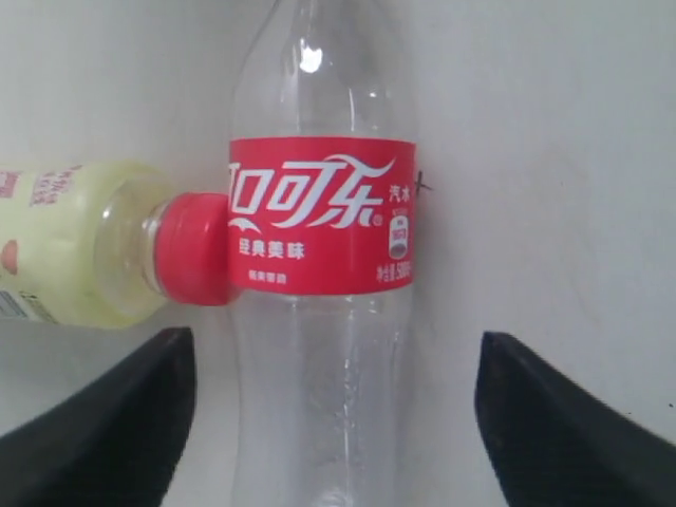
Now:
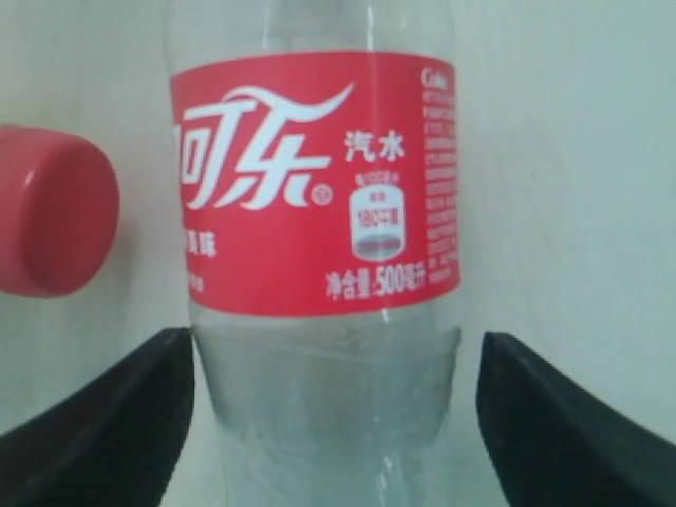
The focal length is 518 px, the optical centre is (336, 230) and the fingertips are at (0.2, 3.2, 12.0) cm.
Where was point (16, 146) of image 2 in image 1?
[196, 207]
